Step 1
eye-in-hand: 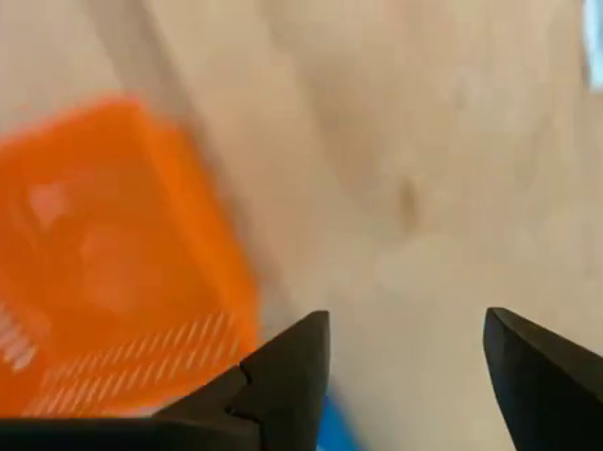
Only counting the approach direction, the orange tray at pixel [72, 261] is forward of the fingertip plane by 10.8 cm.
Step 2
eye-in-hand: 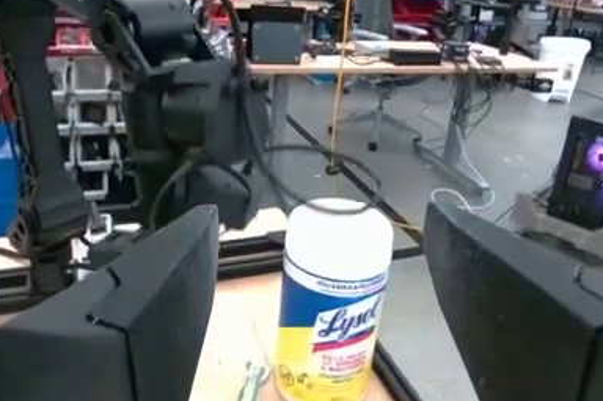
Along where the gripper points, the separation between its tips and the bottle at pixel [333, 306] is 29.9 cm.
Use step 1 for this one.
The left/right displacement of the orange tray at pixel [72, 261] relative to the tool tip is 15.4 cm to the left.
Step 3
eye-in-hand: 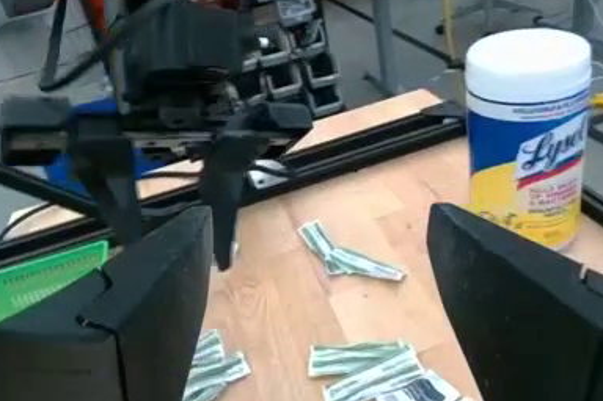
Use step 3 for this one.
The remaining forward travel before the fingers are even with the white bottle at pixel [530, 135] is 32.9 cm.
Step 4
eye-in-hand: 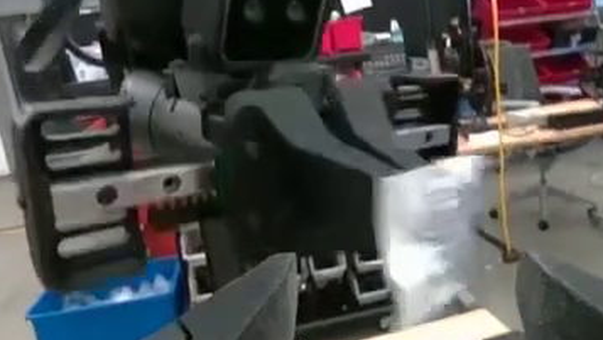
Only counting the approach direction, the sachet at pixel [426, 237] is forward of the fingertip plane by 3.5 cm.
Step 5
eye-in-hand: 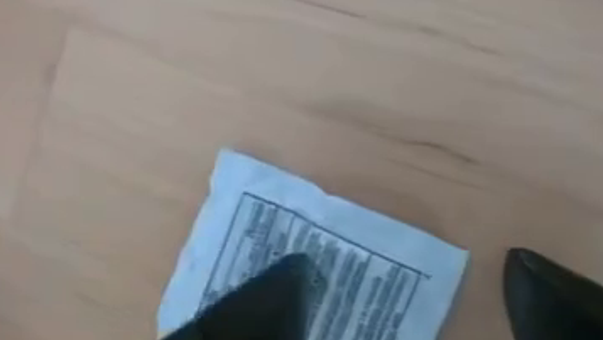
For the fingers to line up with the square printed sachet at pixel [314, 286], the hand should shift 1.8 cm to the left.
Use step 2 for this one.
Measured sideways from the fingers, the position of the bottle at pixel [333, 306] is 4.9 cm to the right.
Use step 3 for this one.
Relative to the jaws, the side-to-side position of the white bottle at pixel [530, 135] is 22.0 cm to the right.
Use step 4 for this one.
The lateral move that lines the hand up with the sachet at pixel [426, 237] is 0.9 cm to the right.
